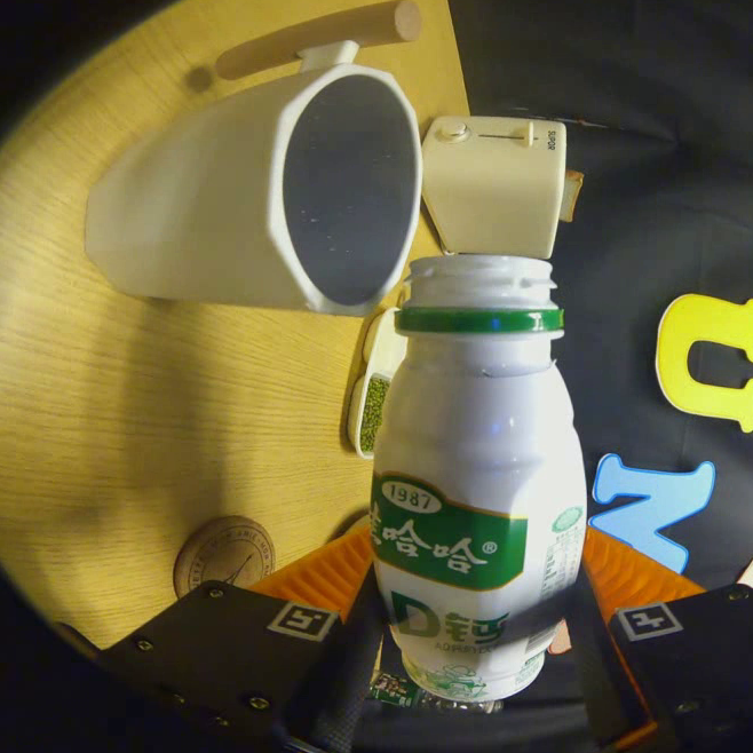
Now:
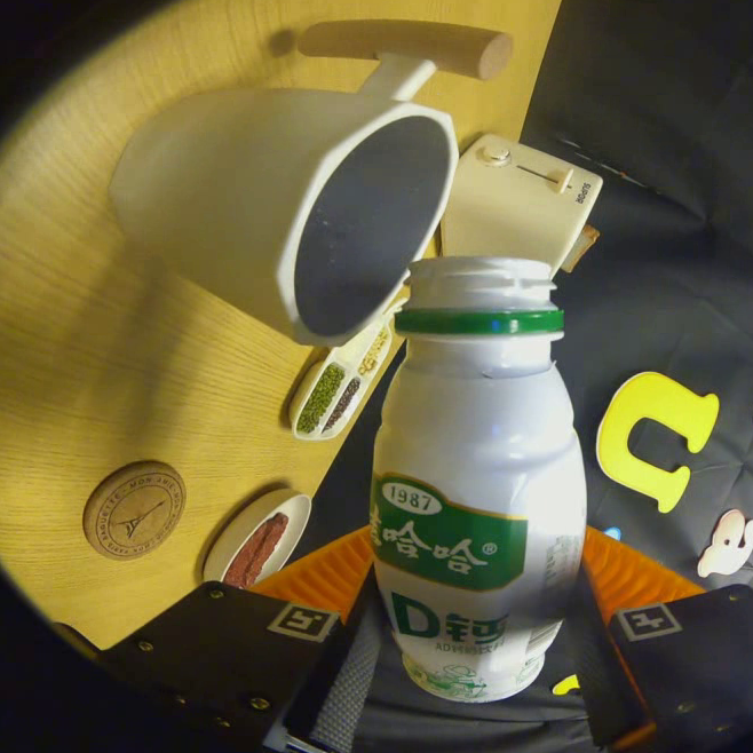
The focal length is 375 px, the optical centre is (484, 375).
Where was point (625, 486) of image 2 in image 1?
[700, 415]
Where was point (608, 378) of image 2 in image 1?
[647, 310]
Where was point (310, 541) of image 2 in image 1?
hidden
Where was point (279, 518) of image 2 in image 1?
hidden
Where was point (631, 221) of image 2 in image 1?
[608, 157]
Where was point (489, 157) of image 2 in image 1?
[449, 135]
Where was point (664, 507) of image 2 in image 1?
[747, 426]
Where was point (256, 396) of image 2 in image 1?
[310, 427]
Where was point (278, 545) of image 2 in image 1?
hidden
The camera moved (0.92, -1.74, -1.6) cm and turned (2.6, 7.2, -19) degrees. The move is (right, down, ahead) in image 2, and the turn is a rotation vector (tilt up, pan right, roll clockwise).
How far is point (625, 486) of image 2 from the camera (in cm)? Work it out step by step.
Same point in image 1: (700, 415)
Lens distortion: too large to triangulate
Estimated depth ≈ 79.1 cm
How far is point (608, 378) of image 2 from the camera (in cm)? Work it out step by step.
Same point in image 1: (647, 310)
Lens distortion: too large to triangulate
Estimated depth ≈ 81.9 cm
